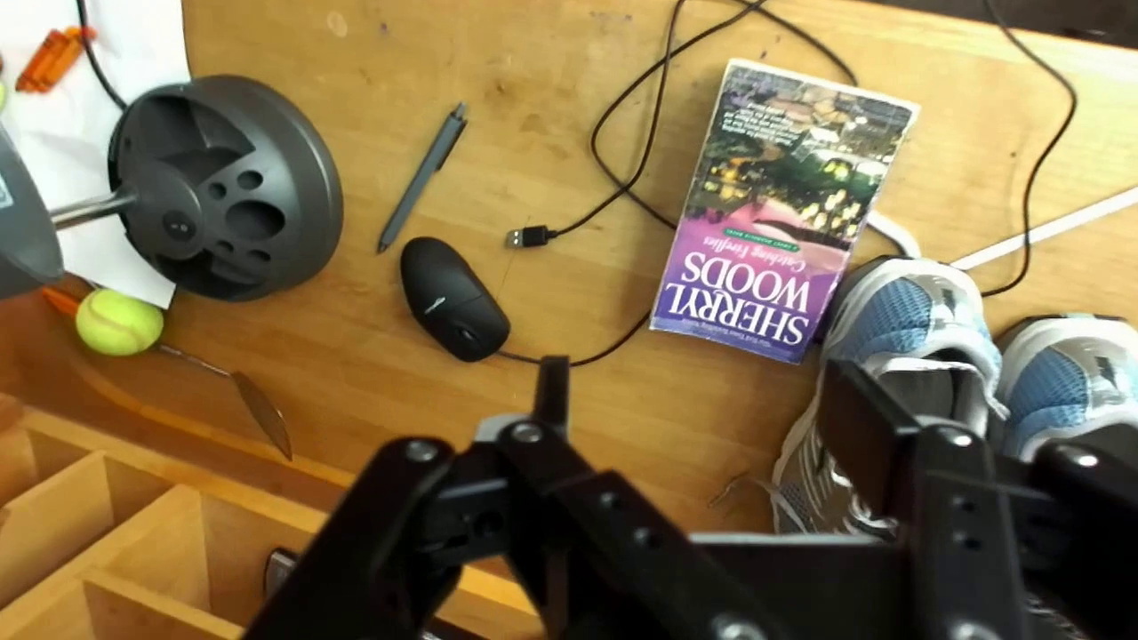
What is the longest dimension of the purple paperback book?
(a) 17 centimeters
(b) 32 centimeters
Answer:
(a) 17 centimeters
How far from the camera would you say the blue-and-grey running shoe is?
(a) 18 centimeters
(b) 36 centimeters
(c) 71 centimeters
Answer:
(b) 36 centimeters
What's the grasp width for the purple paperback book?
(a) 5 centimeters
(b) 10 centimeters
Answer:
(b) 10 centimeters
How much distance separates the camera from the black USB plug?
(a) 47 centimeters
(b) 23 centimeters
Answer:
(a) 47 centimeters
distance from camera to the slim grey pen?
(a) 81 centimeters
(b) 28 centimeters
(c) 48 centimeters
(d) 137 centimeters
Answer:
(c) 48 centimeters
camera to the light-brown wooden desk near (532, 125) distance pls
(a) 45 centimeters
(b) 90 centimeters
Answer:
(a) 45 centimeters
